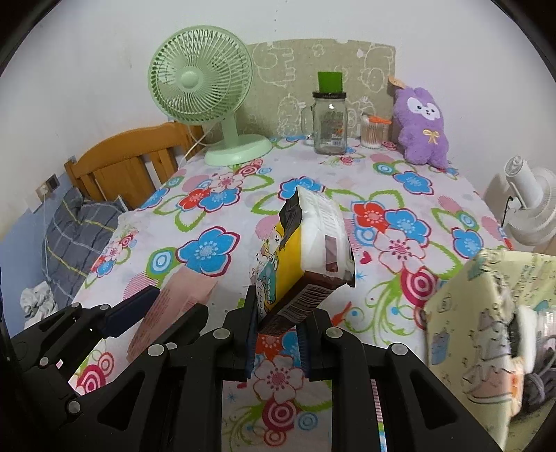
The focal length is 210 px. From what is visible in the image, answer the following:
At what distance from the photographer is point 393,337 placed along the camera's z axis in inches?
6.24

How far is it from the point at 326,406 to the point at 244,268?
168 millimetres

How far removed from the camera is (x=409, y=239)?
0.238 metres

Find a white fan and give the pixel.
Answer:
(532, 209)

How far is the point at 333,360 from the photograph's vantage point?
0.068 metres

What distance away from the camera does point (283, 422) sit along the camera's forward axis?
0.121m

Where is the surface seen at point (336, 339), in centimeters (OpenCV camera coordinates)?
(2.3, 3.9, 7.3)

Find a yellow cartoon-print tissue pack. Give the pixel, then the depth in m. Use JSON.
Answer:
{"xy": [306, 254], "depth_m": 0.069}

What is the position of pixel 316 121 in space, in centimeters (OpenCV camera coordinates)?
(8.4, -24.2, 39.2)

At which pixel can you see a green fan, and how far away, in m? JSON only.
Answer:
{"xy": [205, 90], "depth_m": 0.303}

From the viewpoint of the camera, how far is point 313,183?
0.351 m

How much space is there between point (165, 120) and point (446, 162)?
81.5cm

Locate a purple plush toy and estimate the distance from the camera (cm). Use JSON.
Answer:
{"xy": [422, 129], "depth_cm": 34.6}

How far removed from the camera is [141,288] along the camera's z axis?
23.2 centimetres

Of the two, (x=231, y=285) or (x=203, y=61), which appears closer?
(x=231, y=285)

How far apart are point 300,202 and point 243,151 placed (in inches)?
16.35

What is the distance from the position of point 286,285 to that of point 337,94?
0.420 meters

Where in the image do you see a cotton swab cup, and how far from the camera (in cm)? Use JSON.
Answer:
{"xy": [374, 134], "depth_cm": 43.2}

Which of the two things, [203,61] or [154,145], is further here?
[154,145]

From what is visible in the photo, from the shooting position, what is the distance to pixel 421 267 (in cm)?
20.5

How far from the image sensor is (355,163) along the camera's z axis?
15.74 inches

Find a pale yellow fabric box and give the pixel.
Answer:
(487, 323)

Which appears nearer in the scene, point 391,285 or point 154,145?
point 391,285
